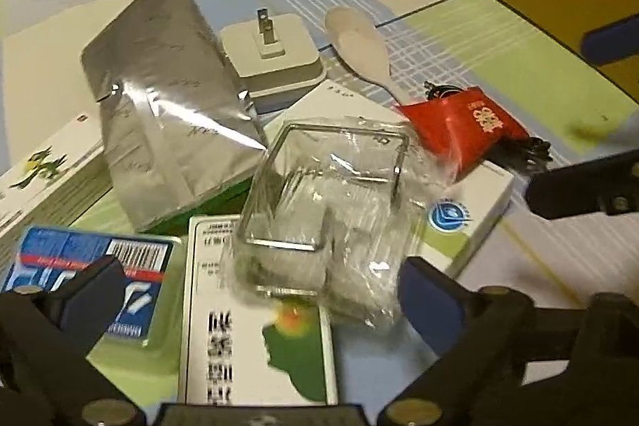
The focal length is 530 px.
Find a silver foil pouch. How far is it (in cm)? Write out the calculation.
Location: (159, 96)
Opposite edges: (102, 137), (229, 66)
Size in pixels = sqrt((229 - 102)**2 + (137 - 66)**2) = 145 px
Actual size ~ 7.8 cm
Distance from the camera = focal length * actual size / size in pixels = 530 * 7.8 / 145 = 28.5 cm
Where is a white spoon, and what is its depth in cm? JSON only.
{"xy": [361, 42], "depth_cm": 34.1}
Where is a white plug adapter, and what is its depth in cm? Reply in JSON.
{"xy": [273, 59], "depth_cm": 31.1}
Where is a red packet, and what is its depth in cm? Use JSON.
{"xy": [465, 125], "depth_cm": 23.4}
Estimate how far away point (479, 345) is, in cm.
7.7
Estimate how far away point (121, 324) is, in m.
0.192
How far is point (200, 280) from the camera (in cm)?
20.4
